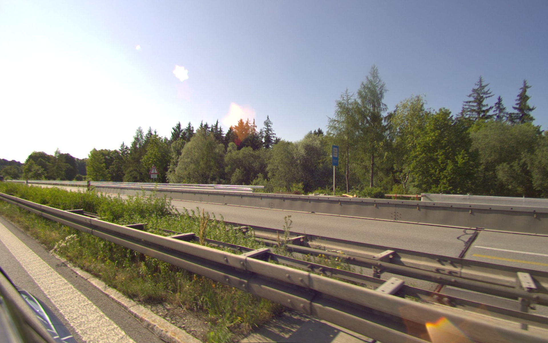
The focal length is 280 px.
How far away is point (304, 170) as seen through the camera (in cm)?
4037

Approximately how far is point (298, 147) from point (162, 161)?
2050 centimetres

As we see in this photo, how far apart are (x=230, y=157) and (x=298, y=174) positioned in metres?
16.7

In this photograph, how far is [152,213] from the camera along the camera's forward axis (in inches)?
514

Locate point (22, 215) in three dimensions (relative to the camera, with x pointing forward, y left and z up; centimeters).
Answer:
(971, 841, -149)

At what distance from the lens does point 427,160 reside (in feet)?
57.2

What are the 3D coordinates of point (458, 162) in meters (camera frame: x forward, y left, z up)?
(16.27, -10.79, 0.44)

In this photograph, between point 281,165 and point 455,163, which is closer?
point 455,163

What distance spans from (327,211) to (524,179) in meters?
22.5

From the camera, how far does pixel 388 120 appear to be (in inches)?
939

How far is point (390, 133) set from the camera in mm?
21468

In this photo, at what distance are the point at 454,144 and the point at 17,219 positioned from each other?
2060cm

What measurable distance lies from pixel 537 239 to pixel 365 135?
16290mm

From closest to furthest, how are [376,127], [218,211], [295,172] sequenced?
[218,211] < [376,127] < [295,172]

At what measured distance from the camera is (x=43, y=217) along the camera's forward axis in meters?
9.47

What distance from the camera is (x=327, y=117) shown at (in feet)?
72.7

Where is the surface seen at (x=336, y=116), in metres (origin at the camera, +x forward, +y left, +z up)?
(22.24, -5.24, 4.10)

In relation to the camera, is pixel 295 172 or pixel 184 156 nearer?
pixel 295 172

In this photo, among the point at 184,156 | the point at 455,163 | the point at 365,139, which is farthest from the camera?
the point at 184,156

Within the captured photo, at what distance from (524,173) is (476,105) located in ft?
108

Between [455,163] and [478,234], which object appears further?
[455,163]

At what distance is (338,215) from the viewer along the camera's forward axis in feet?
38.2

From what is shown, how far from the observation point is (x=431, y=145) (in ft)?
56.2
